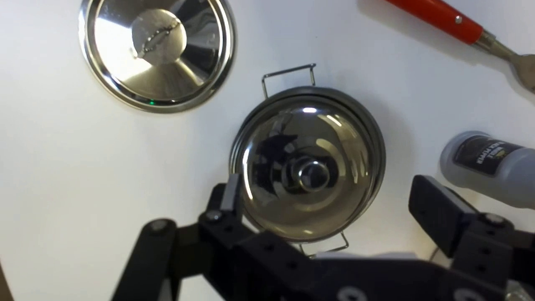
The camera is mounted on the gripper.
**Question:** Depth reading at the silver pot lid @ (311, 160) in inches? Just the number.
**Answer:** 7.1

